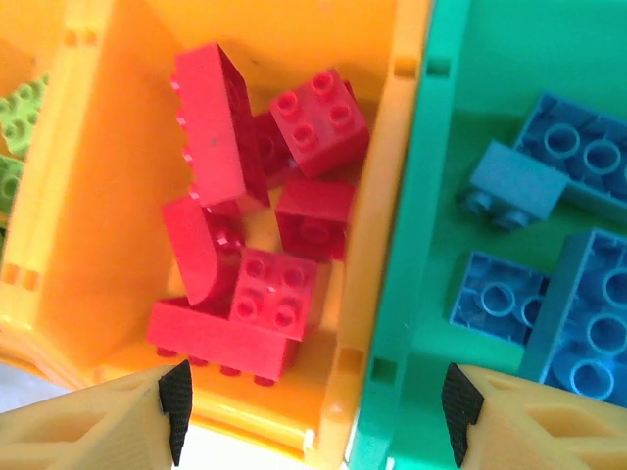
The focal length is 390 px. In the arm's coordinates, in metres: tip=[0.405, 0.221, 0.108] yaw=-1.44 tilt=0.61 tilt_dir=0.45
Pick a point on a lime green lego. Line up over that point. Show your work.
Lime green lego: pixel (21, 107)
Going straight down, the gripper lands at: (329, 369)
Error right in the image ≈ -0.179 m
Error up in the image ≈ 0.121 m
Image right, in the arm's axes = (cos(yaw), sin(yaw)) = (cos(-1.44), sin(-1.44)) = (0.130, -0.991)
Image up, in the arm's axes = (-sin(yaw), cos(yaw)) = (0.991, 0.130)
Move = error right * image right + error up * image up = -0.179 * (0.130, -0.991) + 0.121 * (0.991, 0.130) = (0.097, 0.193) m
Goal = tip + move = (0.405, 0.221) + (0.097, 0.193) = (0.502, 0.414) m
Length of the move = sqrt(0.097^2 + 0.193^2) = 0.216 m
Lined up before moving (within 0.02 m)? 0.216 >= 0.02, so no
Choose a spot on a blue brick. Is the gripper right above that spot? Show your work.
Blue brick: pixel (500, 298)
Going straight down, the gripper lands at: (329, 369)
Error right in the image ≈ 0.060 m
Error up in the image ≈ 0.018 m
Image right, in the arm's axes = (cos(yaw), sin(yaw)) = (cos(-1.44), sin(-1.44)) = (0.130, -0.991)
Image up, in the arm's axes = (-sin(yaw), cos(yaw)) = (0.991, 0.130)
Move = error right * image right + error up * image up = 0.060 * (0.130, -0.991) + 0.018 * (0.991, 0.130) = (0.026, -0.057) m
Goal = tip + move = (0.405, 0.221) + (0.026, -0.057) = (0.431, 0.164) m
Length of the move = sqrt(0.026^2 + (-0.057)^2) = 0.063 m
Lined up (within 0.02 m)? 0.063 >= 0.02, so no
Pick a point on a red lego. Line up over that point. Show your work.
Red lego: pixel (318, 117)
Going straight down, the gripper lands at: (329, 369)
Error right in the image ≈ -0.008 m
Error up in the image ≈ 0.089 m
Image right, in the arm's axes = (cos(yaw), sin(yaw)) = (cos(-1.44), sin(-1.44)) = (0.130, -0.991)
Image up, in the arm's axes = (-sin(yaw), cos(yaw)) = (0.991, 0.130)
Move = error right * image right + error up * image up = -0.008 * (0.130, -0.991) + 0.089 * (0.991, 0.130) = (0.087, 0.019) m
Goal = tip + move = (0.405, 0.221) + (0.087, 0.019) = (0.492, 0.240) m
Length of the move = sqrt(0.087^2 + 0.019^2) = 0.089 m
Lined up before moving (within 0.02 m)? 0.089 >= 0.02, so no
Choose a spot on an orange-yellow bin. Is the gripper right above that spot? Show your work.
Orange-yellow bin: pixel (88, 264)
Going straight down, the gripper lands at: (329, 369)
Error right in the image ≈ -0.096 m
Error up in the image ≈ 0.032 m
Image right, in the arm's axes = (cos(yaw), sin(yaw)) = (cos(-1.44), sin(-1.44)) = (0.130, -0.991)
Image up, in the arm's axes = (-sin(yaw), cos(yaw)) = (0.991, 0.130)
Move = error right * image right + error up * image up = -0.096 * (0.130, -0.991) + 0.032 * (0.991, 0.130) = (0.019, 0.099) m
Goal = tip + move = (0.405, 0.221) + (0.019, 0.099) = (0.424, 0.320) m
Length of the move = sqrt(0.019^2 + 0.099^2) = 0.101 m
Lined up (within 0.02 m)? 0.101 >= 0.02, so no
